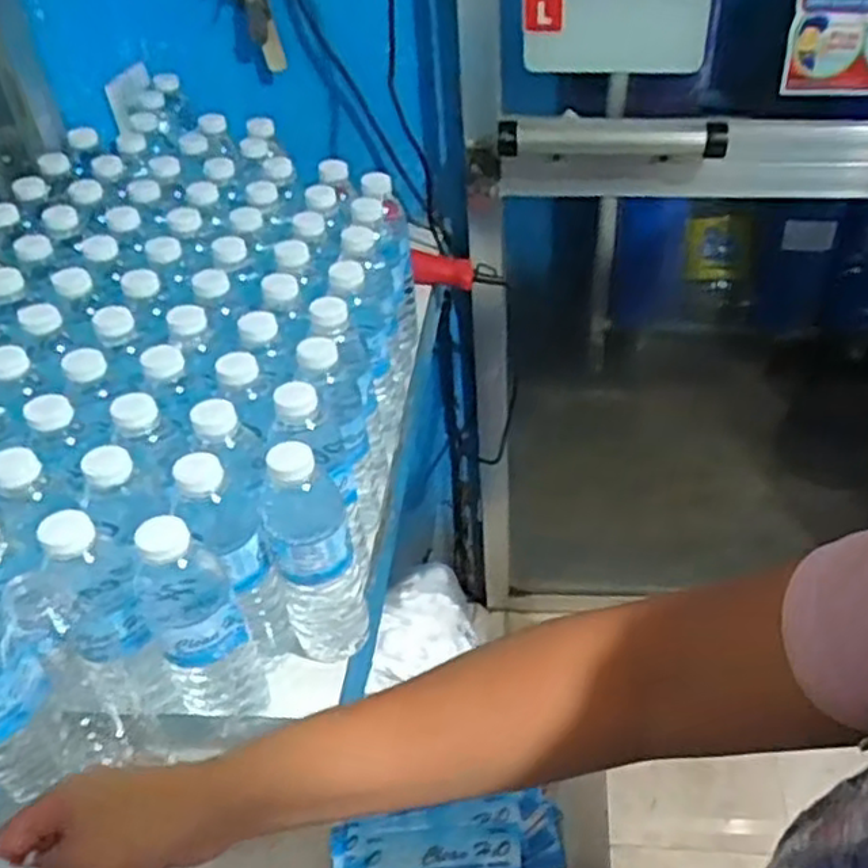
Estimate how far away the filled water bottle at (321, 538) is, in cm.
65.7
